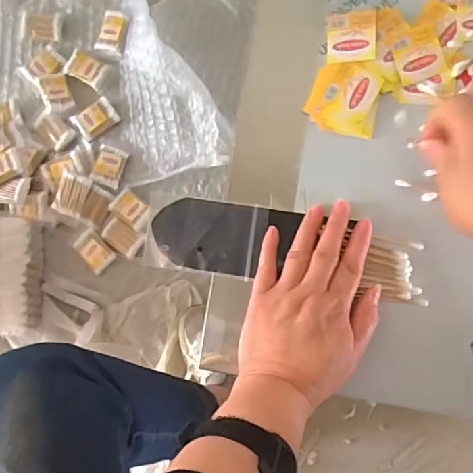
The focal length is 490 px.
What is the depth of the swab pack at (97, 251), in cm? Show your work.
Edge pixels: (78, 235), (108, 267)
Physical size ≈ 7.9 cm
Size in the image = √((108 − 78)² + (267 − 235)²) = 44 px
Depth = focal length × physical size / size in the image = 490 × 7.9 / 44 = 88.0 cm
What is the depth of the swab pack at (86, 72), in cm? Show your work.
Edge pixels: (68, 58), (106, 78)
Physical size ≈ 7.9 cm
Size in the image = √((106 − 68)² + (78 − 58)²) = 43 px
Depth = focal length × physical size / size in the image = 490 × 7.9 / 43 = 90.0 cm
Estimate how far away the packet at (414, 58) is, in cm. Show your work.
Edge pixels: (406, 25), (428, 79)
Physical size ≈ 4.8 cm
Size in the image = √((428 − 406)² + (79 − 25)²) = 58 px
Depth = focal length × physical size / size in the image = 490 × 4.8 / 58 = 40.6 cm
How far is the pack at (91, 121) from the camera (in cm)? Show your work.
Edge pixels: (79, 131), (113, 107)
Physical size ≈ 8.0 cm
Size in the image = √((113 − 79)² + (131 − 107)²) = 42 px
Depth = focal length × physical size / size in the image = 490 × 8.0 / 42 = 93.3 cm
